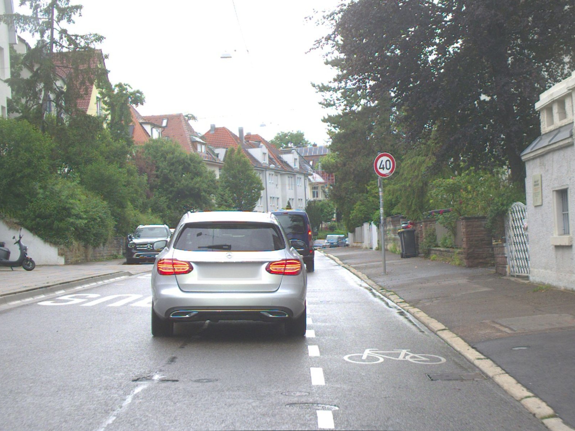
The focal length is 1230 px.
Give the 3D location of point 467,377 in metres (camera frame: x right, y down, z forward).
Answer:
(1.57, 1.40, 10.74)

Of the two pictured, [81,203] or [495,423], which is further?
[81,203]

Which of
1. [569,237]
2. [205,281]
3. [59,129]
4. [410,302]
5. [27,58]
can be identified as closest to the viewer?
[205,281]

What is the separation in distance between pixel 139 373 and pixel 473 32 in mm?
13388

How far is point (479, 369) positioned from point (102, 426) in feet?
14.2

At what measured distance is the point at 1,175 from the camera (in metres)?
48.7

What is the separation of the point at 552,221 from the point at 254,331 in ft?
21.8

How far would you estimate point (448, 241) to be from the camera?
120ft

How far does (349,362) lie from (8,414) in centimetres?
403

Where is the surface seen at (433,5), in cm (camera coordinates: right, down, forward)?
(300, -429, 2529)

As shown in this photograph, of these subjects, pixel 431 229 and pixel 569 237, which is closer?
pixel 569 237

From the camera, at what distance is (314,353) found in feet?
41.1

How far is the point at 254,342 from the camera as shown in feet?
44.7

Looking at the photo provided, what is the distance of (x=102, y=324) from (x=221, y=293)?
3.56m

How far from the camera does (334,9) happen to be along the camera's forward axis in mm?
23037

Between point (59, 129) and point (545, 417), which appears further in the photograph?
point (59, 129)

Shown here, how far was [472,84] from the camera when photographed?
23.2m

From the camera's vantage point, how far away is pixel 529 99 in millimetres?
21936

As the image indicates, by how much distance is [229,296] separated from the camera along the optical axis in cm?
1292

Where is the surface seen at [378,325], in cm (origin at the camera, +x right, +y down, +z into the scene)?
(118, 141, 1592)

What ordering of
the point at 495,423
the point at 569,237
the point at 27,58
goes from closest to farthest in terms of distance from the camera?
1. the point at 495,423
2. the point at 569,237
3. the point at 27,58

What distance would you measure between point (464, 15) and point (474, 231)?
788 cm

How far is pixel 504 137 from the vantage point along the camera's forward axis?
2275cm
